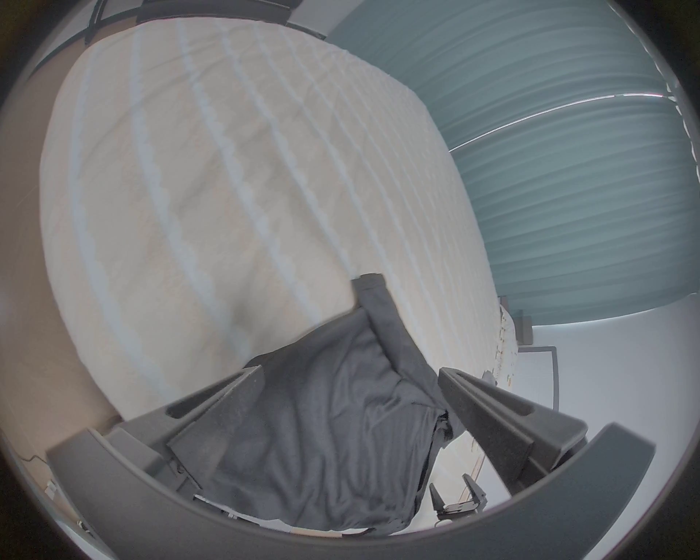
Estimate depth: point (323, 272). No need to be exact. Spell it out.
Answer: Two hundred sixteen millimetres
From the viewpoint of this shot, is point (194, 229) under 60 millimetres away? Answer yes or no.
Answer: No
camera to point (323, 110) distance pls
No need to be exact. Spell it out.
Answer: Two hundred fifty-two millimetres
